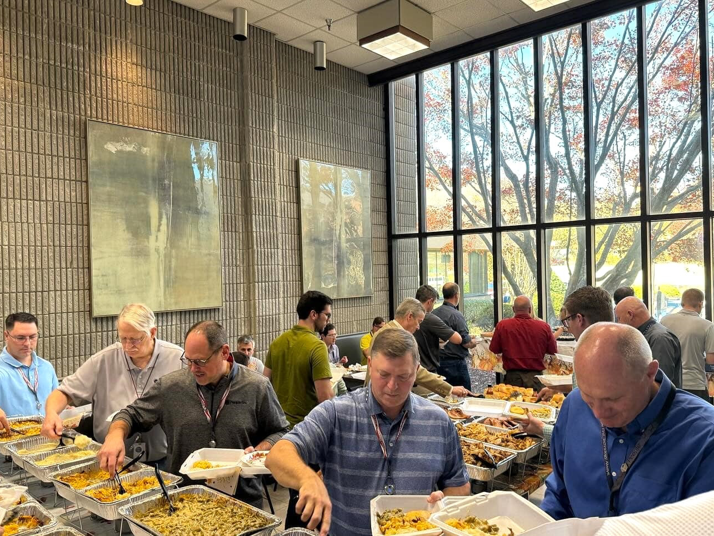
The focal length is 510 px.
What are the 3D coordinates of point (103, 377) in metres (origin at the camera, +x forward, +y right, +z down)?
(3.10, -1.52, 0.66)

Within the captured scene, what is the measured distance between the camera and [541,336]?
17.0ft

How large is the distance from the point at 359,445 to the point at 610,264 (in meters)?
5.75

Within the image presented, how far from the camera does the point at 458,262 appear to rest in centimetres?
813

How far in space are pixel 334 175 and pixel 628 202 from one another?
13.6 feet

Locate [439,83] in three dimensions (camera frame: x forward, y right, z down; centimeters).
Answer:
(827, 134, -299)

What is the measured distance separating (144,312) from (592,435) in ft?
8.19

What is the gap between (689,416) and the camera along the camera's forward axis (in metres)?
1.61

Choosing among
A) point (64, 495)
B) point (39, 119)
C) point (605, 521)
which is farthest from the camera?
point (39, 119)

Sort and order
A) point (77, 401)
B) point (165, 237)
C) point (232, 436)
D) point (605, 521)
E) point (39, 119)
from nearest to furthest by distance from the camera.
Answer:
point (605, 521) → point (232, 436) → point (77, 401) → point (39, 119) → point (165, 237)

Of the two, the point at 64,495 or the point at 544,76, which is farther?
the point at 544,76

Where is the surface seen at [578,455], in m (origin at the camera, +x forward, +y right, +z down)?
(1.81, 0.79, 0.67)

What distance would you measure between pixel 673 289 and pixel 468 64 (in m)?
4.36

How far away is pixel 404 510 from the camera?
1.79 metres

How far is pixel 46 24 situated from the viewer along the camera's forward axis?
5102 millimetres

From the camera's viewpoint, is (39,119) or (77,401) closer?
(77,401)

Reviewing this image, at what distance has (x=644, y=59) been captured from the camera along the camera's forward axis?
20.8ft

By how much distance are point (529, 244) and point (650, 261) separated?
1.58 m

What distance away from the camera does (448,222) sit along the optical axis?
327 inches

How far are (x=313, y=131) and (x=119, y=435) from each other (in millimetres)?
6136

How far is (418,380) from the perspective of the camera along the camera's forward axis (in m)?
4.08

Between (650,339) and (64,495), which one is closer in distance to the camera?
(64,495)

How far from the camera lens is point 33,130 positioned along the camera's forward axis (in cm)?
502
